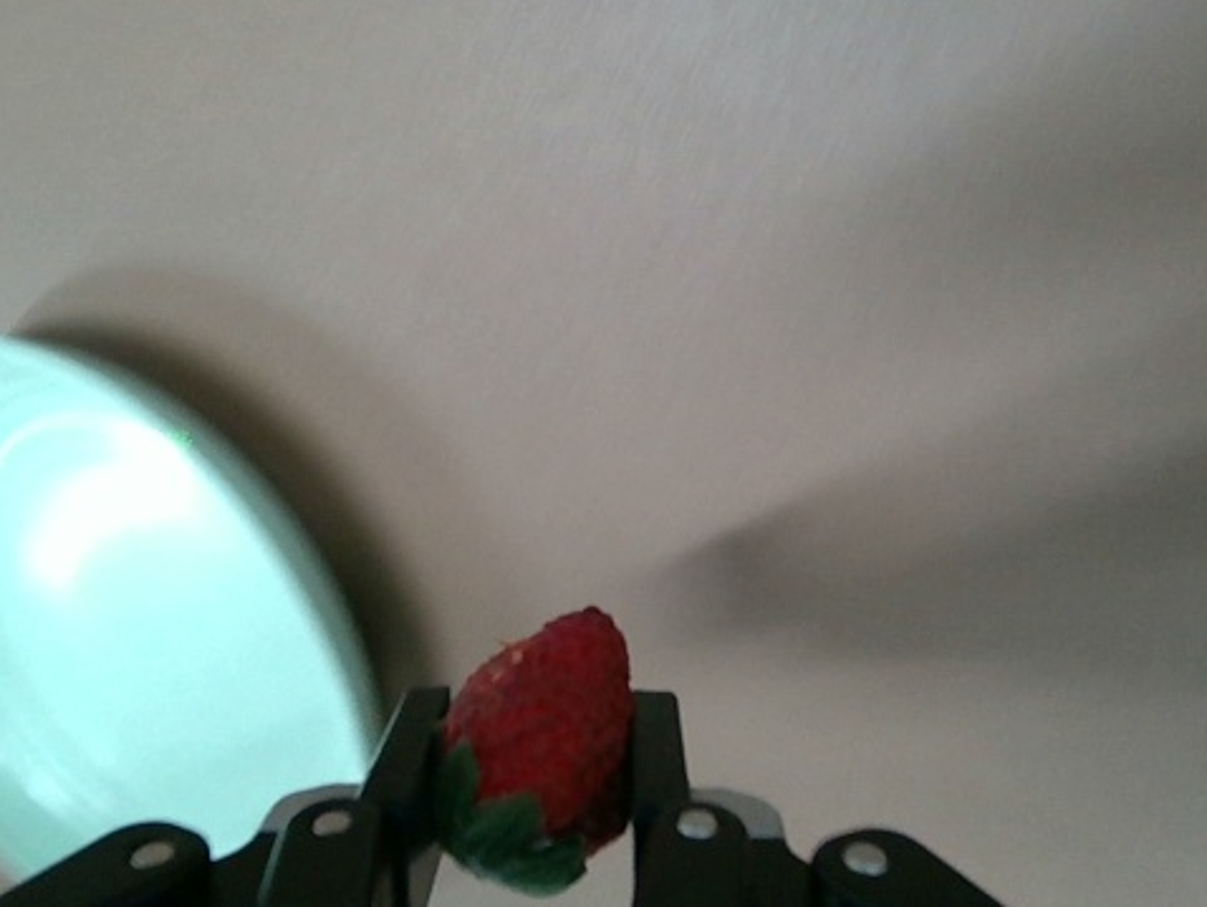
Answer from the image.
the red strawberry longest visible dimension:
3.6 centimeters
the red strawberry grasp width:
2.6 centimeters
the red strawberry depth estimate:
13.0 centimeters
